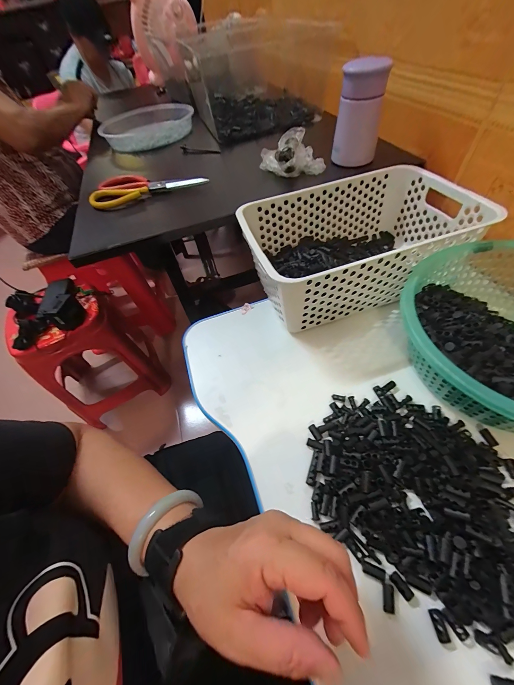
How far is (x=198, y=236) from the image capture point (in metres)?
0.60

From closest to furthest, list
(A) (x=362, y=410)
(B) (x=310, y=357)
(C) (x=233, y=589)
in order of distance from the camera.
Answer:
1. (C) (x=233, y=589)
2. (A) (x=362, y=410)
3. (B) (x=310, y=357)

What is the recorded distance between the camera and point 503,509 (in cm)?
23.7

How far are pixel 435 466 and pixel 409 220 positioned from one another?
1.340 ft

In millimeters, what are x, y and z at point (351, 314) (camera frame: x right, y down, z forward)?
(140, -41, 388)

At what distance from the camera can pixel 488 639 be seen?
195mm

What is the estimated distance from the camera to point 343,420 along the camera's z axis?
30.1 cm

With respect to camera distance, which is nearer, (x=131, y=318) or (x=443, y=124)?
(x=443, y=124)

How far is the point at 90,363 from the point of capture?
120.7cm

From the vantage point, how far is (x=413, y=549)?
22.4 cm

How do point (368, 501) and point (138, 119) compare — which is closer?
point (368, 501)

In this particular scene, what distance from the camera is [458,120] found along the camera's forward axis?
1.314 feet

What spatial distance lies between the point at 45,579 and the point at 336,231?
0.57 metres

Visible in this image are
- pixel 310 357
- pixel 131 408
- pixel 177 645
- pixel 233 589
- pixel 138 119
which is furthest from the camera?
pixel 131 408

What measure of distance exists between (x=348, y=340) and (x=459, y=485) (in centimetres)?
19.7

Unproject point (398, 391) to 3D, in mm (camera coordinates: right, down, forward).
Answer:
(170, 59, 317)

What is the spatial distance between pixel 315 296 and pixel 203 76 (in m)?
0.84

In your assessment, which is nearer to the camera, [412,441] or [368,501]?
[368,501]

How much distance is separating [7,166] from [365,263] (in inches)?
39.96

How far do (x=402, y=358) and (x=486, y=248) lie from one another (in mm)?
171

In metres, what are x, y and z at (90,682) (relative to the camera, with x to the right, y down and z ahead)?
(-0.115, 0.233, 0.180)

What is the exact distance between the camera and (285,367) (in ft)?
1.18

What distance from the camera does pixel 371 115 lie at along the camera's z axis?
43.6 cm
